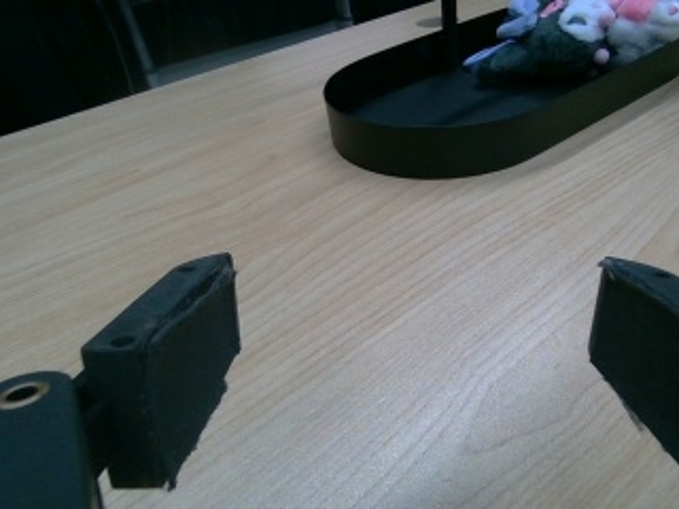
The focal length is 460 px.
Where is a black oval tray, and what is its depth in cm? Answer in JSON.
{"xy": [404, 100], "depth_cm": 34.4}
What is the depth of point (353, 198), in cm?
25.3
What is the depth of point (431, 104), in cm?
33.3
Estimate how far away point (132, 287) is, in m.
0.215
